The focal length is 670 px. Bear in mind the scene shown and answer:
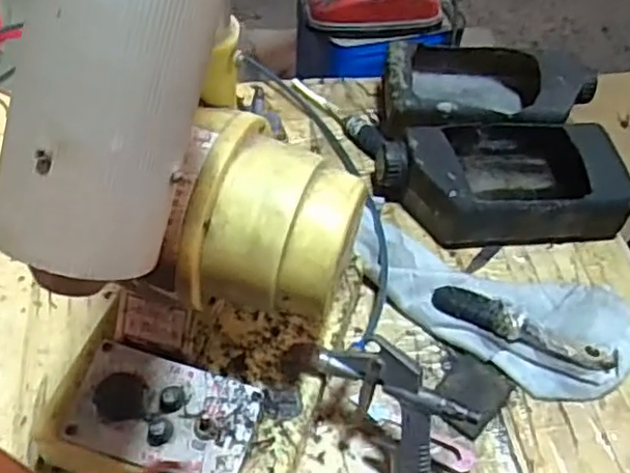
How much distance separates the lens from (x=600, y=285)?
1.985ft

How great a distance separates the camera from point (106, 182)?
23.7 centimetres

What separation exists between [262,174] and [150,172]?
0.14 metres

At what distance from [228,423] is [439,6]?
845 millimetres

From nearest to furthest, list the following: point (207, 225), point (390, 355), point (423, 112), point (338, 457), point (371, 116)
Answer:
point (207, 225) < point (390, 355) < point (338, 457) < point (423, 112) < point (371, 116)

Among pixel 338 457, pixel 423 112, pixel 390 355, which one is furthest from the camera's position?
pixel 423 112

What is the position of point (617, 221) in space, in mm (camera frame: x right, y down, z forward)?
(285, -14, 627)

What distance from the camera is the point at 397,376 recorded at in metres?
0.44

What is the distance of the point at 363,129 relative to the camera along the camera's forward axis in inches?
27.40

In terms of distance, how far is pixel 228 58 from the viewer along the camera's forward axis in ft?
1.26

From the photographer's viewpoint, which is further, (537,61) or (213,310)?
(537,61)

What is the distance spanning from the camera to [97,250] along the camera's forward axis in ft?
0.80

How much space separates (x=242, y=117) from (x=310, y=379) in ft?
0.62

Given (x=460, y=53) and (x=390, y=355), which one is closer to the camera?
(x=390, y=355)

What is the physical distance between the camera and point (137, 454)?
1.376ft

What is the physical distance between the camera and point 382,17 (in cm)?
106.0

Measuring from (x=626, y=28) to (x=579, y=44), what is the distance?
20.6cm

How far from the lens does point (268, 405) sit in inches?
17.99

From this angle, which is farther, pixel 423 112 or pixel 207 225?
pixel 423 112

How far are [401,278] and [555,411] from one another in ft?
0.53

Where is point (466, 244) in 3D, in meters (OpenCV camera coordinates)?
(0.141, 0.007, 0.622)

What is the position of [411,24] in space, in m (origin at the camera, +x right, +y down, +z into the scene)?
(0.154, -0.338, 1.070)

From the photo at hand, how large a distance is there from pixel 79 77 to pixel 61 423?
0.919 feet
